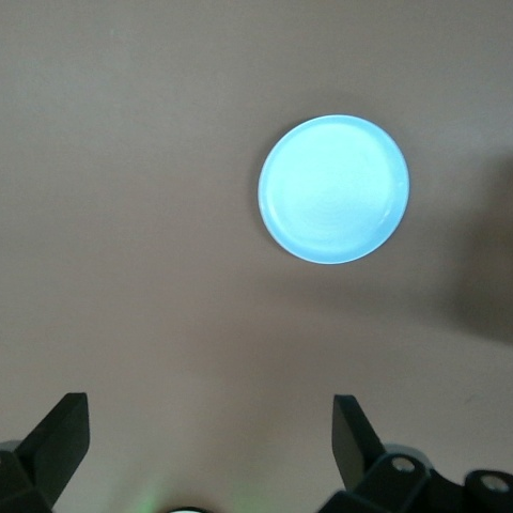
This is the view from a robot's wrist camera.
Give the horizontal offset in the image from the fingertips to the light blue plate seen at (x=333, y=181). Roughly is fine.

0.13 m right

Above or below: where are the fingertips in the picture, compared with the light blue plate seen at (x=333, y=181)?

below

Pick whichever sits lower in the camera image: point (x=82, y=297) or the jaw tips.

the jaw tips

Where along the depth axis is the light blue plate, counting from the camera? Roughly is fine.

about 0.53 m

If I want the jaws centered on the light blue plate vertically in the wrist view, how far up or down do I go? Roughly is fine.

0.13 m up

